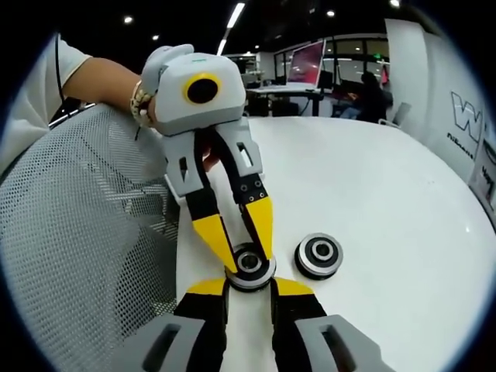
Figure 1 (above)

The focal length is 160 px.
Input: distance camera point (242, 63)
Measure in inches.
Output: about 103.4 in
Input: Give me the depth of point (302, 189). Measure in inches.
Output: about 8.7 in
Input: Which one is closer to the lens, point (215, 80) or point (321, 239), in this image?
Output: point (215, 80)
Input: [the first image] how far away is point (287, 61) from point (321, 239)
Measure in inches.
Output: about 215.4 in
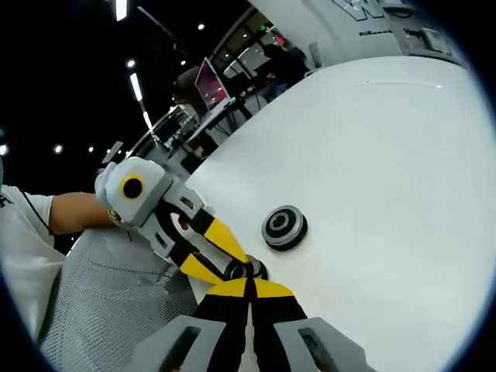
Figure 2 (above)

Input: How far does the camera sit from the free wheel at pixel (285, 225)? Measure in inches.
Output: about 5.6 in
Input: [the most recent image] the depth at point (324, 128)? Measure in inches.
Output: about 9.8 in
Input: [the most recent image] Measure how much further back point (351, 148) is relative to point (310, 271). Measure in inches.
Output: about 2.4 in
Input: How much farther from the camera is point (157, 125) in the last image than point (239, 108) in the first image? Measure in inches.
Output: 159.4 in
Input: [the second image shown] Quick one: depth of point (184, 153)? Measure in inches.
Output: about 131.3 in
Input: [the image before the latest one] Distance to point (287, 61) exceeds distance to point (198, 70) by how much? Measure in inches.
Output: about 136.5 in
